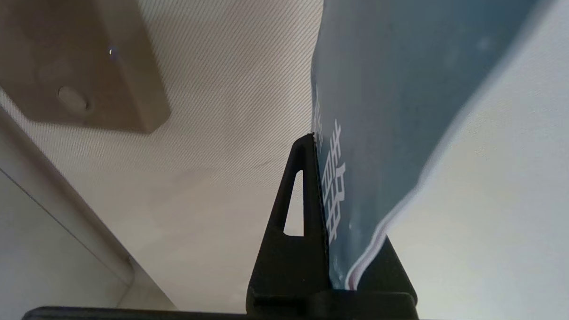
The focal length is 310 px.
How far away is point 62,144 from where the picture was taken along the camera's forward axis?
222 millimetres

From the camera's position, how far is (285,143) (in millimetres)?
188

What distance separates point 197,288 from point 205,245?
0.516 feet

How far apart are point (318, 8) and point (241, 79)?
0.053 metres

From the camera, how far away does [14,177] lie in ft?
1.739

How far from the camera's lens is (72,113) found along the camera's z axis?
0.171 m

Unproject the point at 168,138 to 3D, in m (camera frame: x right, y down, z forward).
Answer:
(-0.077, -0.014, 0.201)

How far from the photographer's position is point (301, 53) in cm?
14.3

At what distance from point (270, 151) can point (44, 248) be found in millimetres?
657

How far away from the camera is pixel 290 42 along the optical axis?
0.140m

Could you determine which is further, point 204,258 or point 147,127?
point 204,258

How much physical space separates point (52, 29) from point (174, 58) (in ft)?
0.169

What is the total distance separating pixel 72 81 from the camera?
0.154m

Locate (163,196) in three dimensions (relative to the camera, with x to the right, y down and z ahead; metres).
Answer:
(-0.102, 0.030, 0.254)

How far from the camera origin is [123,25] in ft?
0.446

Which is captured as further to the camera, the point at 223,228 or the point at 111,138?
the point at 223,228

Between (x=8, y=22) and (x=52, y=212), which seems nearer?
(x=8, y=22)
